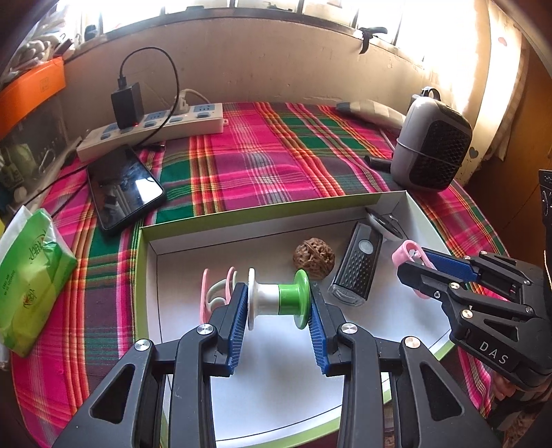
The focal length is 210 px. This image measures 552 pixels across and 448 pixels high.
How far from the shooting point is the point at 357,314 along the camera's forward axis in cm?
14.3

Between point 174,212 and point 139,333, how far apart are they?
0.120 meters

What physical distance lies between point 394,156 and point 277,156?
15.5 centimetres

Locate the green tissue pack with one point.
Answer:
(31, 283)

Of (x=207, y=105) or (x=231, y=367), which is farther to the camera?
(x=207, y=105)

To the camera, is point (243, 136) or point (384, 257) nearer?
point (384, 257)

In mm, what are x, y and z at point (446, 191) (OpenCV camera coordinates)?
(301, -76, 281)

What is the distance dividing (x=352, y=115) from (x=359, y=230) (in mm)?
350

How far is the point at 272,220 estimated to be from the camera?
16.1 centimetres

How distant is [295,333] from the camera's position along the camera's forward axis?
0.430 feet

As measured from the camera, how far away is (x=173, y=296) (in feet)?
0.440

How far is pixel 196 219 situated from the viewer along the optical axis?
0.137 metres

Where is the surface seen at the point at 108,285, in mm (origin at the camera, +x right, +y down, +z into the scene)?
(-136, 42, 130)

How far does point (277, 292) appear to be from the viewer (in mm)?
105

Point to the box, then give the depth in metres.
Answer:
(243, 214), 0.147 metres

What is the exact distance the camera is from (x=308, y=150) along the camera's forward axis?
272mm

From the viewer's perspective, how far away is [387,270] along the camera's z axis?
0.168m

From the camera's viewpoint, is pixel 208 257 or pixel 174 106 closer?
pixel 208 257

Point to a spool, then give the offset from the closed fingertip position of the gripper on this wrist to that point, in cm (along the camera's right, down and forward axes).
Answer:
[278,299], offset (0.1, -0.2, -2.7)

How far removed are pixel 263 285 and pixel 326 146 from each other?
254 millimetres
